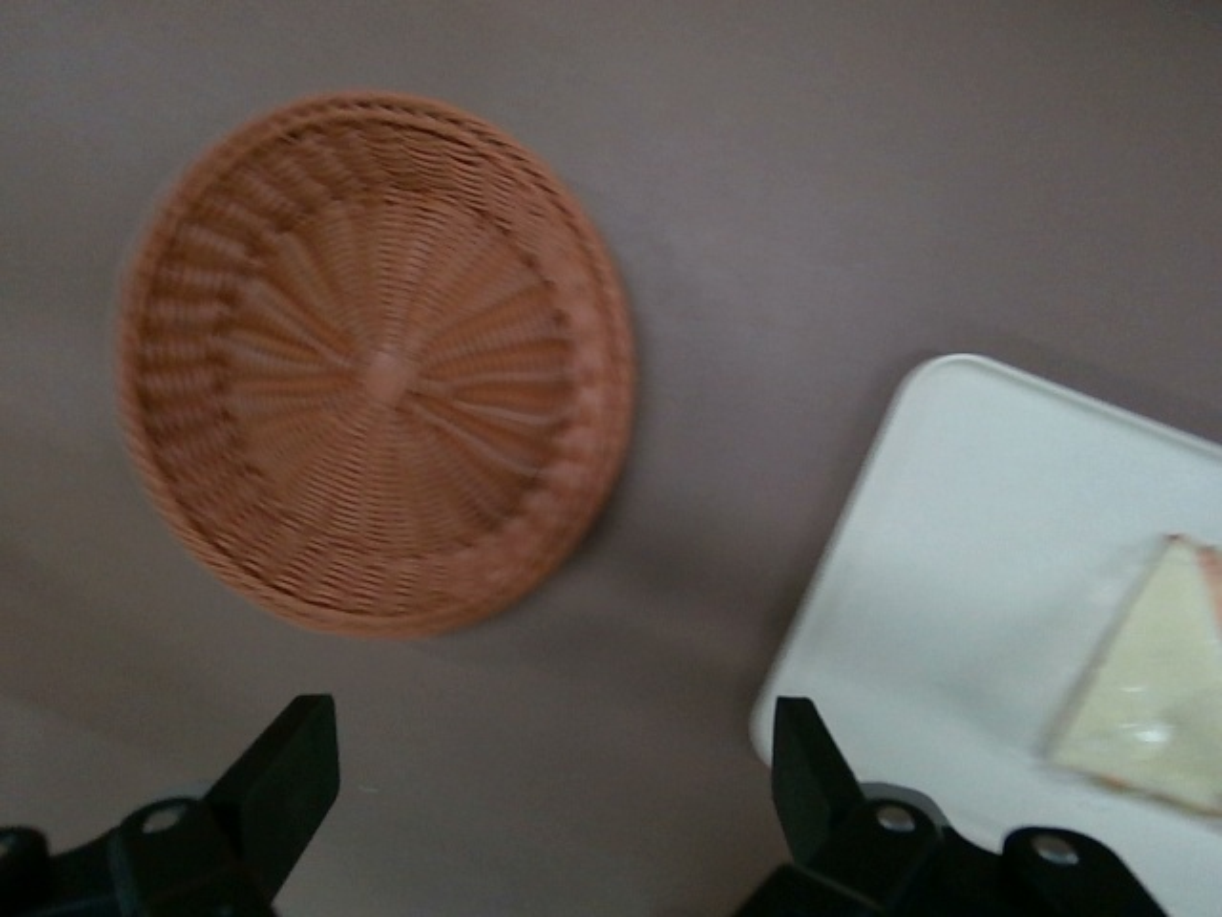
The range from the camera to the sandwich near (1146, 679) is 0.412 m.
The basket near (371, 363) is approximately 0.292 m in width.
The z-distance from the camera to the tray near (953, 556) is 0.418 m.
